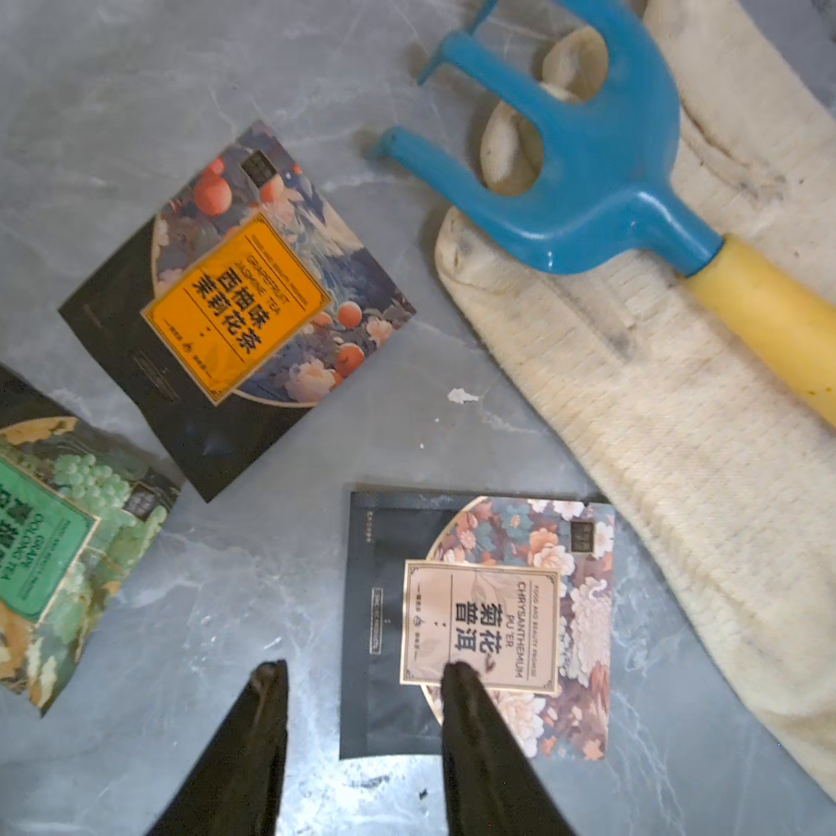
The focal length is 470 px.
[request] Does dragging the cream cloth seen at (724,471) rightward take it away from the middle of the image?
[1] yes
[2] no
[reply] [1] yes
[request] Would lifting the green sachet seen at (5,527) straight up in the picture leave it on the left side of the image?
[1] no
[2] yes
[reply] [2] yes
